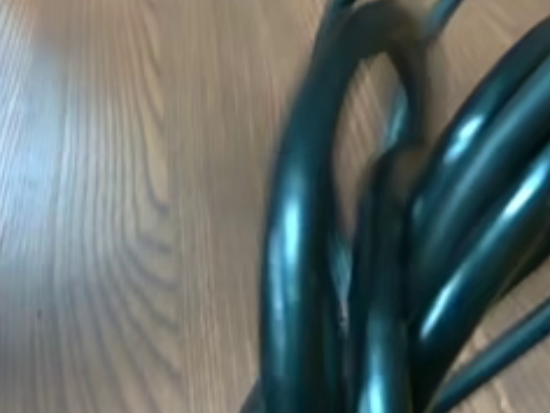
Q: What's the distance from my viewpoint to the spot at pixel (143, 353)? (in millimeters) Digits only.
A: 459
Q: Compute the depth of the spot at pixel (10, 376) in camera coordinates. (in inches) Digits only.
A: 18.6
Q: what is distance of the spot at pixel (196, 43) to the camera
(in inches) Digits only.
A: 26.2
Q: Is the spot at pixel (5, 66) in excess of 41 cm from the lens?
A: yes
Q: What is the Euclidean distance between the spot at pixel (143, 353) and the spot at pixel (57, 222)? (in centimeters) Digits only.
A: 14.1
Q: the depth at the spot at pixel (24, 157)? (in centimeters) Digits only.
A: 61.5
